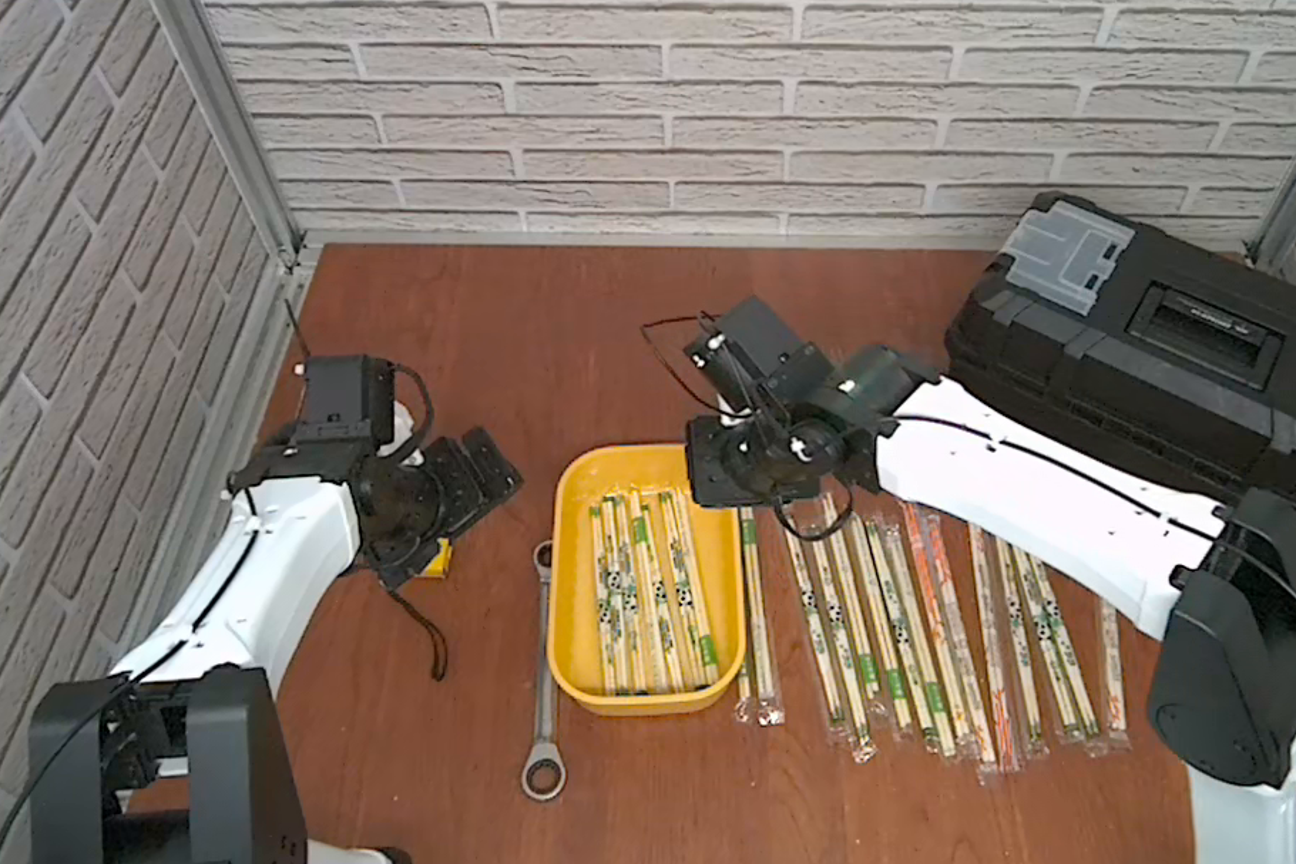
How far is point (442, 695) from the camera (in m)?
0.89
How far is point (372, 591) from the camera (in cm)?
94.3
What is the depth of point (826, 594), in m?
0.95
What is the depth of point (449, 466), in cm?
80.7
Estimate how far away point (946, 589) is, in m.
0.95
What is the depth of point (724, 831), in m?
0.82
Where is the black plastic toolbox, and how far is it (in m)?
(1216, 367), 0.898 m
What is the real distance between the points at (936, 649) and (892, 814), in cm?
14.6
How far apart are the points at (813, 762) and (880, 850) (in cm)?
8.4
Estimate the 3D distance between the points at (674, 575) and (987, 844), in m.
0.34
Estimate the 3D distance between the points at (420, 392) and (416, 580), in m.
0.16
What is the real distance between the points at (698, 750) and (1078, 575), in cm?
44.3
